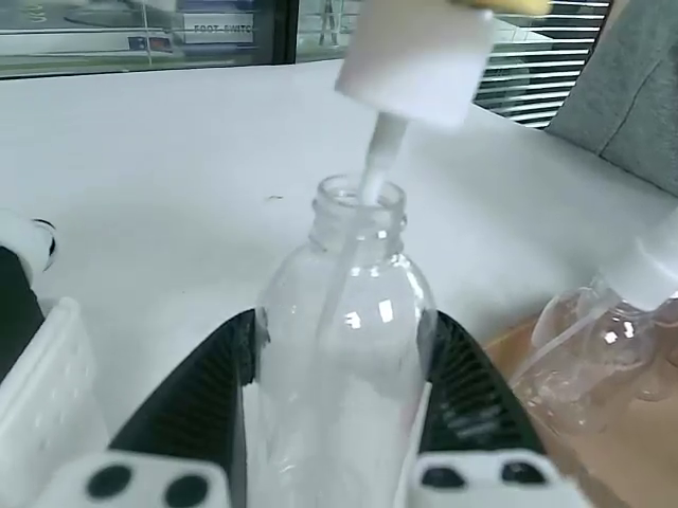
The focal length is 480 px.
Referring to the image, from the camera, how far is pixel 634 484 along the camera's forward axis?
23.2cm

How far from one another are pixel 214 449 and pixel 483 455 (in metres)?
0.05

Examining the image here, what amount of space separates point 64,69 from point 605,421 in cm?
67.3

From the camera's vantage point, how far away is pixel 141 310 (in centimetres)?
27.7

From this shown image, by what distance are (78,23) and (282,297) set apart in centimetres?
63.3

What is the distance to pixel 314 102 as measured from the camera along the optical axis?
54.7 centimetres

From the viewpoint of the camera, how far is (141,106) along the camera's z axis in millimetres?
482

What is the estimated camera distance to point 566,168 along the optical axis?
0.49 meters

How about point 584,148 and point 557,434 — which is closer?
point 557,434

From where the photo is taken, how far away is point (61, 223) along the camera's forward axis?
32.6cm

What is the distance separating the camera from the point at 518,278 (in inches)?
13.53

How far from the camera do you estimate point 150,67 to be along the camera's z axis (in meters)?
0.63

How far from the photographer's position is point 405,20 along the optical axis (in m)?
0.10

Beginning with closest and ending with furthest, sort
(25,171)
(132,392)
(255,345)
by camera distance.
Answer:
(255,345), (132,392), (25,171)

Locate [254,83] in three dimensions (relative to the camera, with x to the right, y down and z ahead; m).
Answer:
(-0.110, -0.203, 0.567)

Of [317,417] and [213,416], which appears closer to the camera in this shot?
[213,416]

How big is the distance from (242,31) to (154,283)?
0.48m

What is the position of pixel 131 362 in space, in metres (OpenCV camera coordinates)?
(-0.112, 0.056, 0.249)

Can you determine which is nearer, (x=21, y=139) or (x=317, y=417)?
(x=317, y=417)

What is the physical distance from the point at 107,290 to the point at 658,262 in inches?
10.88

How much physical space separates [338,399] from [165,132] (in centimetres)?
39.1

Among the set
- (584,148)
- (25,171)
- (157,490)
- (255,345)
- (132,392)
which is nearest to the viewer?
(157,490)

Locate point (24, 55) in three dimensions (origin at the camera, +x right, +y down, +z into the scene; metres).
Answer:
(-0.389, -0.240, 0.573)
